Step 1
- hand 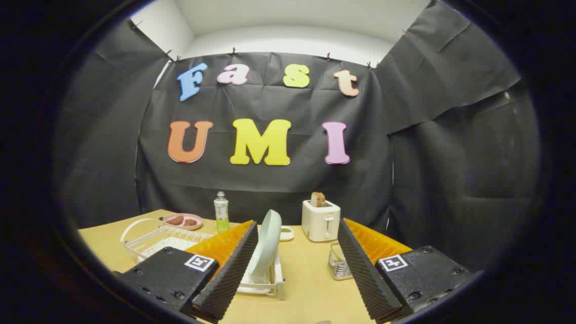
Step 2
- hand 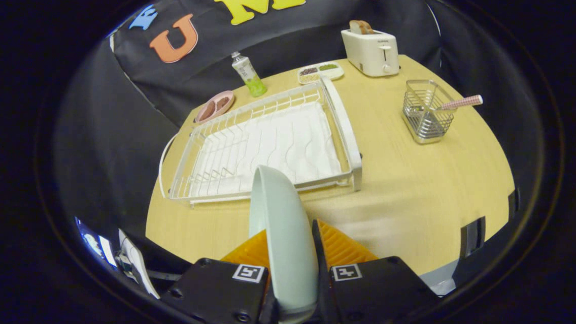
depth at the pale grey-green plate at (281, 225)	88 millimetres
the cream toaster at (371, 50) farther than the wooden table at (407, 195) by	101 millimetres
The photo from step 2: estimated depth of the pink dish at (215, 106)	625 millimetres
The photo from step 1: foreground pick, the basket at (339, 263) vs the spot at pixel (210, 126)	the basket at (339, 263)
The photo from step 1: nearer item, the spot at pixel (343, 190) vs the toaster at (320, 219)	the toaster at (320, 219)
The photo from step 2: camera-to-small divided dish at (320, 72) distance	481 millimetres
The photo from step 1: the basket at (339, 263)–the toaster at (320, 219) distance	272 millimetres
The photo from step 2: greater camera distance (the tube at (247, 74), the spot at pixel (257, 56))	the spot at pixel (257, 56)
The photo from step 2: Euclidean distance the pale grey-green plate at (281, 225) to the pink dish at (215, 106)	697 millimetres
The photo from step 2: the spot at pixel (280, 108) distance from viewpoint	428 millimetres
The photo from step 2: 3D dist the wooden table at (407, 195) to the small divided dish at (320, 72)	512 millimetres
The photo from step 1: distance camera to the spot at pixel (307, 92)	965 millimetres
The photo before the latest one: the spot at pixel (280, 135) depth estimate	930 millimetres
